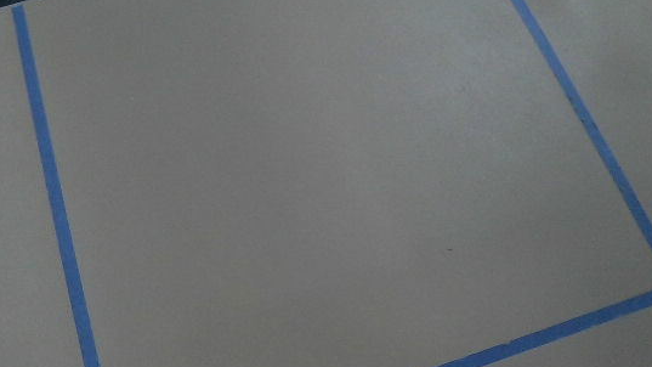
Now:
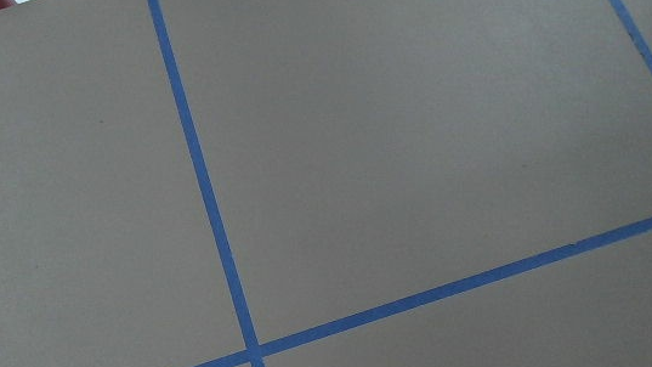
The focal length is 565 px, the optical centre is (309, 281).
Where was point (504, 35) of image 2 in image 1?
[428, 95]
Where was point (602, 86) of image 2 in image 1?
[538, 157]
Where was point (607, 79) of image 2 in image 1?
[543, 148]
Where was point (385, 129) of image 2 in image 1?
[289, 203]
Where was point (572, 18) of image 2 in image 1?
[504, 78]
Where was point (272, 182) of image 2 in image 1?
[152, 266]
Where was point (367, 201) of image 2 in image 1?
[265, 290]
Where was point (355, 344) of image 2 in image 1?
out of view
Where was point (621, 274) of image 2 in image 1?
out of view
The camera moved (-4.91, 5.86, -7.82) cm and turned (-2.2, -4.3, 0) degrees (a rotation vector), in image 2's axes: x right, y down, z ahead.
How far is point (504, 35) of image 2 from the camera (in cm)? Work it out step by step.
Match in image 1: (428, 95)
Lens distortion: small
Without the rotation = (428, 95) rotated by (2.2, 4.3, 0) degrees = (475, 67)
Disparity in y = 67 − 35 = 32 px
Pixels from centre = 67 − 281 = -214 px
Depth = (focal length × move down − pixels from centre × move ahead) ÷ disparity = (565 × 5.86 − (-214) × (-7.82)) ÷ 32 = (3310.9 − 1673.48) ÷ 32 = 1637.42 ÷ 32 = 51.2 cm
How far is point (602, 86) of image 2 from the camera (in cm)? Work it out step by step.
Match in image 1: (538, 157)
Lens distortion: small
Without the rotation = (538, 157) rotated by (2.2, 4.3, 0) degrees = (591, 129)
Disparity in y = 129 − 86 = 43 px
Pixels from centre = 129 − 281 = -152 px
Depth = (focal length × move down − pixels from centre × move ahead) ÷ disparity = (565 × 5.86 − (-152) × (-7.82)) ÷ 43 = (3310.9 − 1188.64) ÷ 43 = 2122.26 ÷ 43 = 49.4 cm
